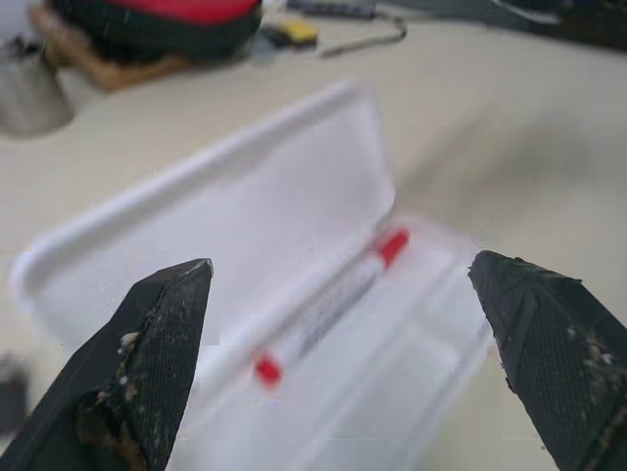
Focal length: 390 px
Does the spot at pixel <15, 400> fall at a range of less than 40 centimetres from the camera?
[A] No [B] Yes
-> [B] Yes
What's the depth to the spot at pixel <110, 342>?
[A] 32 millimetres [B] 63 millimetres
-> [B] 63 millimetres
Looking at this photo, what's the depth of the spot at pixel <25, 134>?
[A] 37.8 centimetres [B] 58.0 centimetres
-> [A] 37.8 centimetres
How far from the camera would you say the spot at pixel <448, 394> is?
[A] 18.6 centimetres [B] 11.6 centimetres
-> [A] 18.6 centimetres
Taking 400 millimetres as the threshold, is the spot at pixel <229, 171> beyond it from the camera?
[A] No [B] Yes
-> [A] No
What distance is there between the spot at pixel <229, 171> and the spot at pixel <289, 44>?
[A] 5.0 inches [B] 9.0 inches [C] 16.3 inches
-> [C] 16.3 inches
